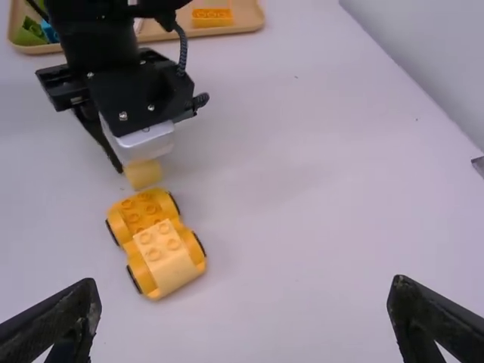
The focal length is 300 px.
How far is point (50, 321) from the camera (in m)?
0.072
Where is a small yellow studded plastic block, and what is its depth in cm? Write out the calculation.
Location: (165, 253)
Opposite edges: (131, 275), (197, 240)
Size in the image = √((197 − 131)² + (275 − 240)²) = 75 px
Actual size ≈ 5.6 cm
Distance from the camera = focal length × actual size ÷ size in the image = 300 × 5.6 ÷ 75 = 22.4 cm
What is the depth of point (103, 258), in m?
0.260
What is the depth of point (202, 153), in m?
0.335
